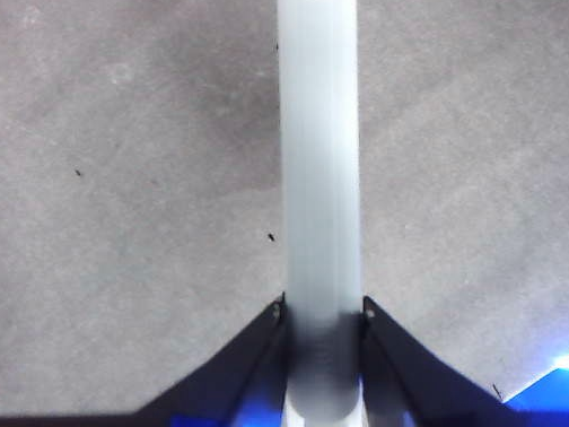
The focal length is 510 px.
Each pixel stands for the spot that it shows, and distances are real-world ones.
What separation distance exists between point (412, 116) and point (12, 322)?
10.55 inches

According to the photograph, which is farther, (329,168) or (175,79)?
(175,79)

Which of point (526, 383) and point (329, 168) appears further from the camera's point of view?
point (526, 383)

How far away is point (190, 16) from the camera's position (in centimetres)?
33.5

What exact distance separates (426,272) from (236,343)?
0.717 ft

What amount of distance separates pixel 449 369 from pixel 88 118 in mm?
295

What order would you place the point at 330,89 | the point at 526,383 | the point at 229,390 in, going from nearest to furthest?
the point at 229,390
the point at 330,89
the point at 526,383

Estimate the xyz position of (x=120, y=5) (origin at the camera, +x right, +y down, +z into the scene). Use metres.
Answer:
(-0.105, -0.134, 0.340)

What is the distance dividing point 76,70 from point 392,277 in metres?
0.236

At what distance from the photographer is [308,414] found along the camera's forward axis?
0.385 ft

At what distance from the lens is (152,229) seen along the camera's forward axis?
1.038ft

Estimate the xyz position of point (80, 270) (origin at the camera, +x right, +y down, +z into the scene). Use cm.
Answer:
(-12.0, 3.4, 31.6)

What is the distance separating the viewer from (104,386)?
30.5 centimetres

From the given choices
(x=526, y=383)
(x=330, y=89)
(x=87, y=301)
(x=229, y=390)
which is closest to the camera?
(x=229, y=390)

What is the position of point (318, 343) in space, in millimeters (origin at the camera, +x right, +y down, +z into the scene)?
(8, 29, 115)

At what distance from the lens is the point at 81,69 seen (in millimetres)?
335

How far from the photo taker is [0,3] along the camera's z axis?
345 millimetres

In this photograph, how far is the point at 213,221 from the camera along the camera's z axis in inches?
12.38

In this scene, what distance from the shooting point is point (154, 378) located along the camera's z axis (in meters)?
0.304

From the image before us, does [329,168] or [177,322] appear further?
[177,322]

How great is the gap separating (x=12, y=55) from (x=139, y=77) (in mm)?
82

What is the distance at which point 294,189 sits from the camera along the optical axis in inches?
4.44

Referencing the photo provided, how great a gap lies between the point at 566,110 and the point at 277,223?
0.634 feet
